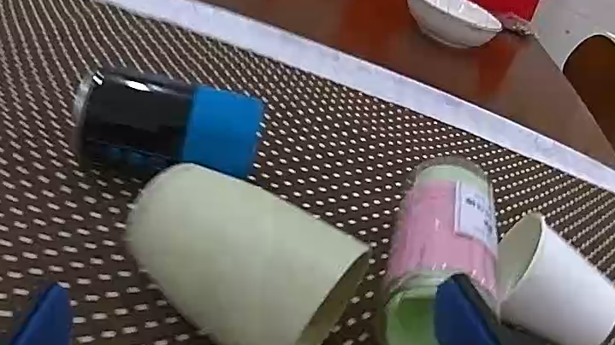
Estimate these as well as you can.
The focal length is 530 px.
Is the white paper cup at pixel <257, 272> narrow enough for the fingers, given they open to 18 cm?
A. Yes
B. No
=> A. Yes
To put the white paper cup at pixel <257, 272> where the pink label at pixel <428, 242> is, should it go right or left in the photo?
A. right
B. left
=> A. right
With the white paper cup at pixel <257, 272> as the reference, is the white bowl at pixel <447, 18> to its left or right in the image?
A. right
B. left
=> A. right
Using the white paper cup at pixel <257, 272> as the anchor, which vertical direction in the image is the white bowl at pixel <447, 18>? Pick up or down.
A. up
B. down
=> A. up
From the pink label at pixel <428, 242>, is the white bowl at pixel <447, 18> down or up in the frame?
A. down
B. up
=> B. up
